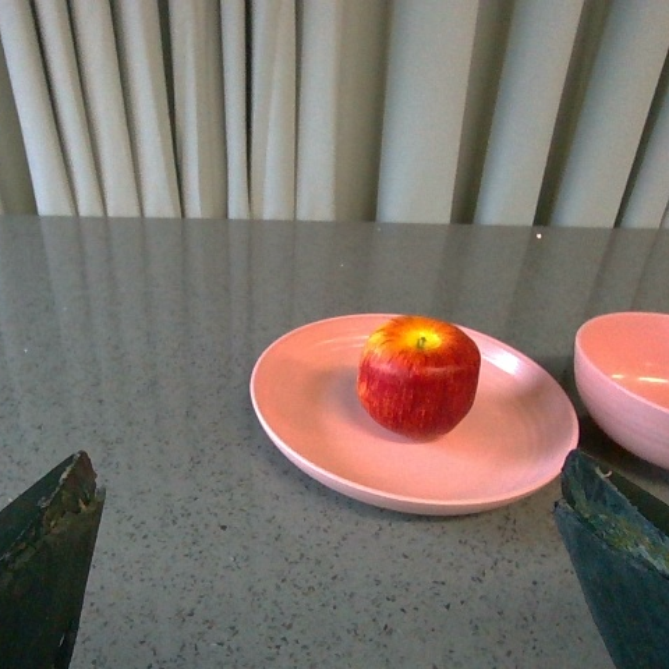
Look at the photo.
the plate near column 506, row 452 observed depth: 329 millimeters
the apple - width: 66 millimeters
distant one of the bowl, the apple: The bowl
